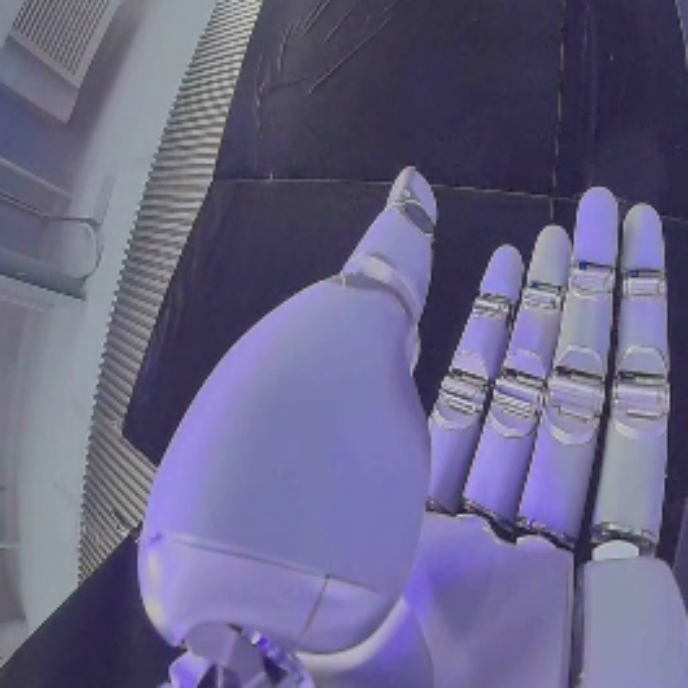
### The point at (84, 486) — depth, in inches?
45.2

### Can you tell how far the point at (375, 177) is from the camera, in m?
0.734

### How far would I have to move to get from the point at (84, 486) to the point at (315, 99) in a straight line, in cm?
137.8

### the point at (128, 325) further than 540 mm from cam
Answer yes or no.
yes

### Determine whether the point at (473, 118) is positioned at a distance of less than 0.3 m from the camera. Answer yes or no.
no

